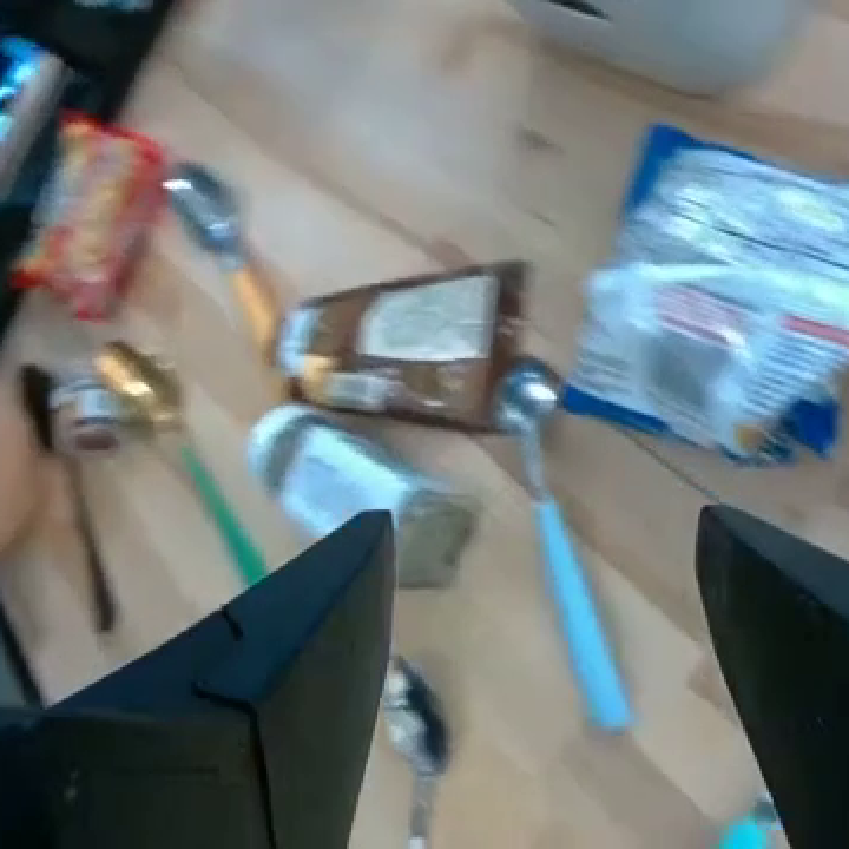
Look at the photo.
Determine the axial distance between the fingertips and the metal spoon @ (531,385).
22 centimeters

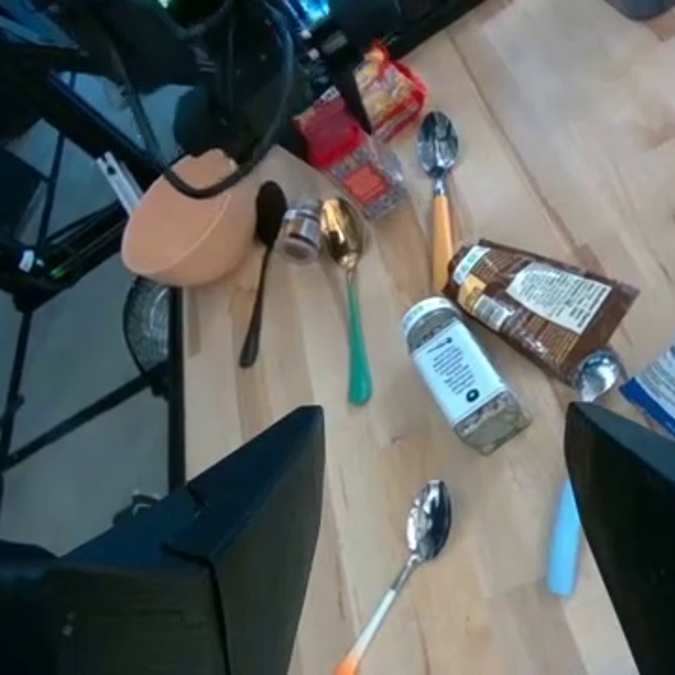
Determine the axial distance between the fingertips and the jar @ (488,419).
24 centimeters

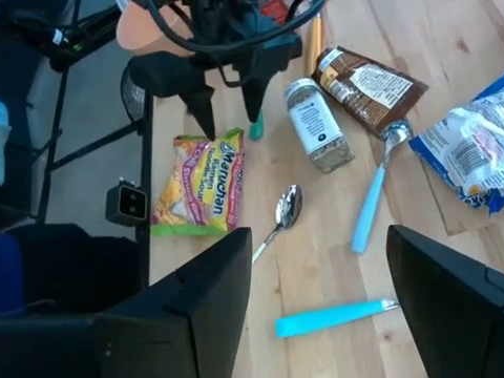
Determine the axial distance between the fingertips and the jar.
27 centimeters

